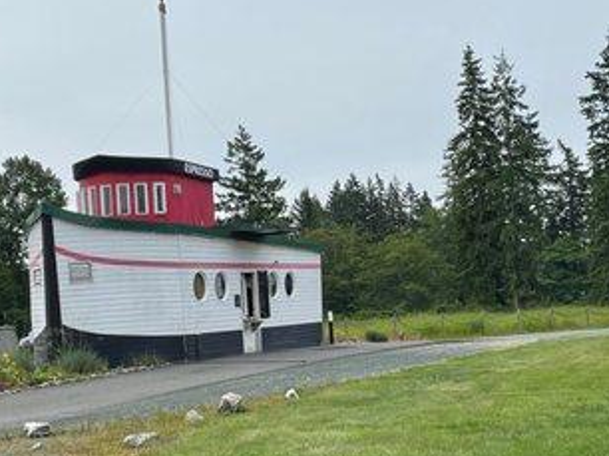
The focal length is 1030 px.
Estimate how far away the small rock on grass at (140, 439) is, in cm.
1110.2
